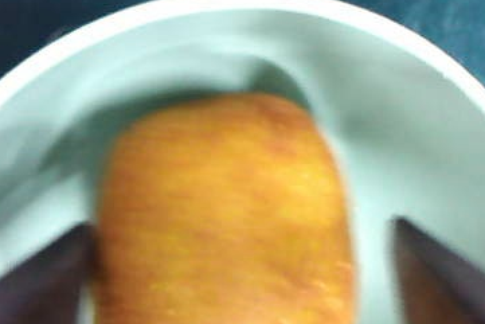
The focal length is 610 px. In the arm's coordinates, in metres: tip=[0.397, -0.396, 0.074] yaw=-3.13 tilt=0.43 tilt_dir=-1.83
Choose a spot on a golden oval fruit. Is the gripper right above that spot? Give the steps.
Golden oval fruit: at (226, 252)
Going straight down, the gripper lands at: (247, 236)
Gap right in the image ≈ -0.005 m
Gap up in the image ≈ -0.002 m
Image right, in the arm's axes = (cos(yaw), sin(yaw)) = (cos(-3.13), sin(-3.13)) = (-1.000, -0.012)
Image up, in the arm's axes = (-sin(yaw), cos(yaw)) = (0.012, -1.000)
Move = gap right × image right + gap up × image up = -0.005 × (-1.000, -0.012) + (-0.002) × (0.012, -1.000) = (0.005, 0.002) m
Target = tip + move = (0.397, -0.396) + (0.005, 0.002) = (0.402, -0.394) m
Distance to move = √(0.005² + 0.002²) = 0.005 m
Lined up (within 0.02 m)? 0.005 < 0.02, so yes
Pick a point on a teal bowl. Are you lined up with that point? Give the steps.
Teal bowl: at (474, 170)
Going straight down, the gripper lands at: (247, 236)
Gap right in the image ≈ 0.047 m
Gap up in the image ≈ 0.013 m
Image right, in the arm's axes = (cos(yaw), sin(yaw)) = (cos(-3.13), sin(-3.13)) = (-1.000, -0.012)
Image up, in the arm's axes = (-sin(yaw), cos(yaw)) = (0.012, -1.000)
Move = gap right × image right + gap up × image up = 0.047 × (-1.000, -0.012) + 0.013 × (0.012, -1.000) = (-0.047, -0.014) m
Target = tip + move = (0.397, -0.396) + (-0.047, -0.014) = (0.350, -0.410) m
Distance to move = √((-0.047)² + (-0.014)²) = 0.049 m
Lined up (within 0.02 m)? 0.049 ≥ 0.02, so no
